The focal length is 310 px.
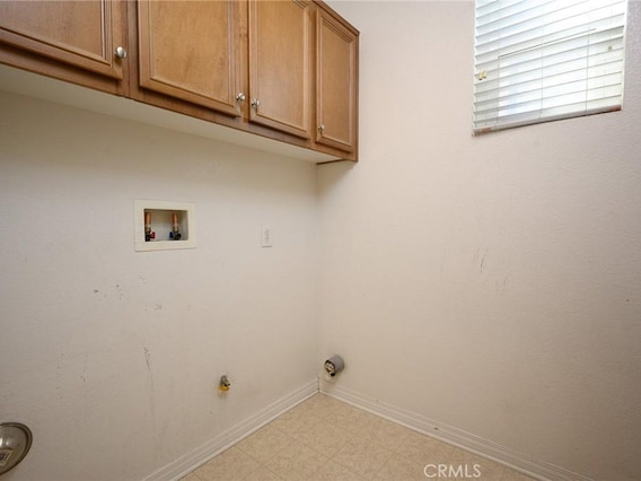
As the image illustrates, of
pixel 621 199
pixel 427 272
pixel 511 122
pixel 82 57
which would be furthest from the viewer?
pixel 427 272

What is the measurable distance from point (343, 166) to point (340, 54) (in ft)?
1.96

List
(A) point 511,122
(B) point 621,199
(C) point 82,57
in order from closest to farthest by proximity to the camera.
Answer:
1. (C) point 82,57
2. (B) point 621,199
3. (A) point 511,122

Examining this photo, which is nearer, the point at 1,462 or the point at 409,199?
the point at 1,462

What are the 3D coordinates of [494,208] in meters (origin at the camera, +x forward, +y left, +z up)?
(1.44, -0.81, 0.15)

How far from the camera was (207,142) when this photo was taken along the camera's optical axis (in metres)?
1.48

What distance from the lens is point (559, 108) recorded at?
4.20 ft

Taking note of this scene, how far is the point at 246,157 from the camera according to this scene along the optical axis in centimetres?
165

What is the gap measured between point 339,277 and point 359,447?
918 millimetres

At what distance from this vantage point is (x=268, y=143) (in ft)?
5.09

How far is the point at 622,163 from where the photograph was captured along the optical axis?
1.16 m

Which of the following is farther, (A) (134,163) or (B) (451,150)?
(B) (451,150)

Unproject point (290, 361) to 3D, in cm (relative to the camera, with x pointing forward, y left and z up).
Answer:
(195, 18, -76)

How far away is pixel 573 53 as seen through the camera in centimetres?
124

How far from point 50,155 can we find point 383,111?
1.49 meters

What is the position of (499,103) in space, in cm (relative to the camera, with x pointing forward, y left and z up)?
(142, -82, 63)

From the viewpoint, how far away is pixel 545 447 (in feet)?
4.45

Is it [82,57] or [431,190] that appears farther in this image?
[431,190]

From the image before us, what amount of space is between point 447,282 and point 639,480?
1.00 metres

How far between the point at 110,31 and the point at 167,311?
101 centimetres

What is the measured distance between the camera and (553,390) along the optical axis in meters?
1.33

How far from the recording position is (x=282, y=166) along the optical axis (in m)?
1.84

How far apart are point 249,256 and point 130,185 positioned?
0.65 meters
